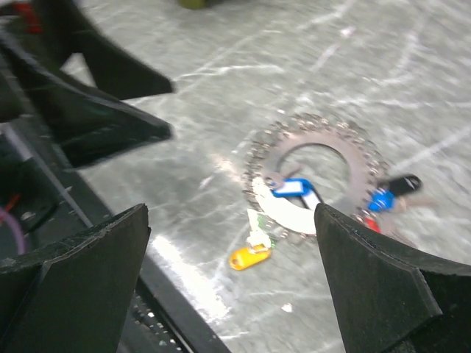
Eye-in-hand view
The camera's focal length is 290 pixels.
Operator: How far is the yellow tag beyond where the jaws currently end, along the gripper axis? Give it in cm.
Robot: 5.6 cm.
